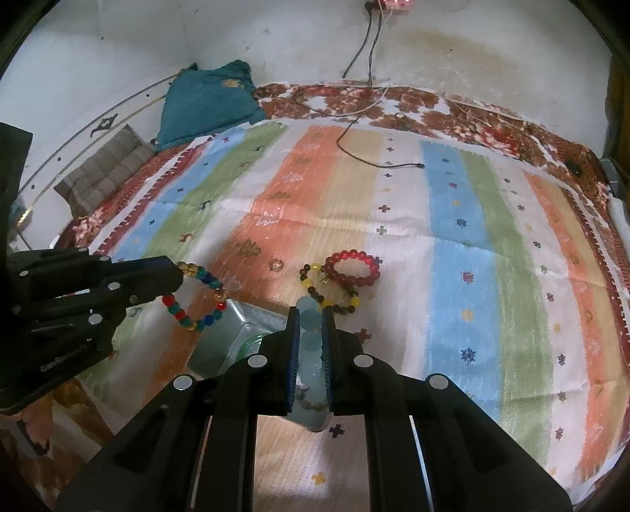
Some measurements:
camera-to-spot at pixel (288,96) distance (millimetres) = 807
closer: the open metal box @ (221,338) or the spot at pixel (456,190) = open metal box @ (221,338)
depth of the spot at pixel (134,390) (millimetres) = 215
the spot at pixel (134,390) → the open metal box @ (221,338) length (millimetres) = 161
